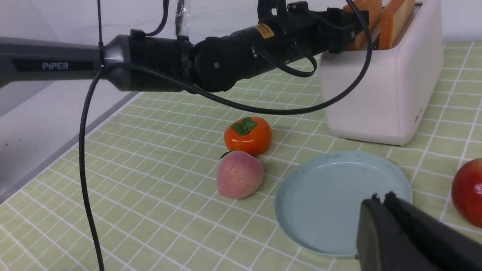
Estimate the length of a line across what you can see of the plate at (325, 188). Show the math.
Real size ~ 18.5 cm
Edges: (293, 240), (383, 158)
Size in the image = sqrt((383 - 293)**2 + (240 - 158)**2) = 122 px
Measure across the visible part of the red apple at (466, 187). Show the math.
Real size ~ 6.5 cm
Edges: (466, 162), (466, 219)
Size in the image = 219 - 162 = 57 px
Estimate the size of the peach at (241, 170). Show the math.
Real size ~ 7.6 cm
Edges: (234, 198), (246, 152)
Size in the image = sqrt((246 - 234)**2 + (198 - 152)**2) = 48 px
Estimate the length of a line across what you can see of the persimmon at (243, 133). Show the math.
Real size ~ 8.6 cm
Edges: (226, 130), (271, 139)
Size in the image = sqrt((271 - 226)**2 + (139 - 130)**2) = 46 px
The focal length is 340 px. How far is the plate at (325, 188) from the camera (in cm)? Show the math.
Depth = focal length * real size / size in the image = 340 * 18.5 / 122 = 51.6 cm
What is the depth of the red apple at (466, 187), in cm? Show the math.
Depth = focal length * real size / size in the image = 340 * 6.5 / 57 = 38.8 cm
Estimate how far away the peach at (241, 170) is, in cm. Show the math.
Depth = focal length * real size / size in the image = 340 * 7.6 / 48 = 53.8 cm
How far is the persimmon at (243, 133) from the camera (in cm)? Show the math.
Depth = focal length * real size / size in the image = 340 * 8.6 / 46 = 63.6 cm
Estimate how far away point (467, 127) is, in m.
0.533
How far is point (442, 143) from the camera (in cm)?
52.3
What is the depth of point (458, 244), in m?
0.084
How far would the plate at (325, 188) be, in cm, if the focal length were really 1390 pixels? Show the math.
Depth = focal length * real size / size in the image = 1390 * 18.5 / 122 = 210.8 cm
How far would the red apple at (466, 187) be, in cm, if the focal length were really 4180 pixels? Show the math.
Depth = focal length * real size / size in the image = 4180 * 6.5 / 57 = 476.7 cm
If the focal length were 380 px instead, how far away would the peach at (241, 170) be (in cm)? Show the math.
Depth = focal length * real size / size in the image = 380 * 7.6 / 48 = 60.2 cm
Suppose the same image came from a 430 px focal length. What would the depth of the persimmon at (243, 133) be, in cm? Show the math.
Depth = focal length * real size / size in the image = 430 * 8.6 / 46 = 80.4 cm
